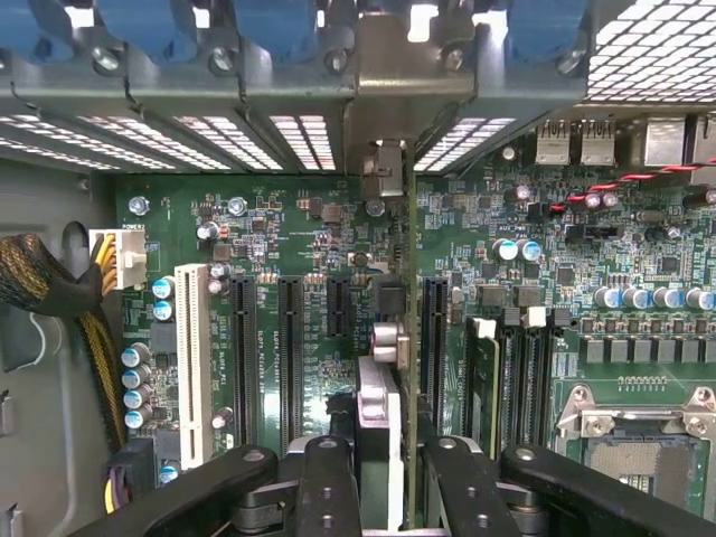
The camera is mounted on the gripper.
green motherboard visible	True.
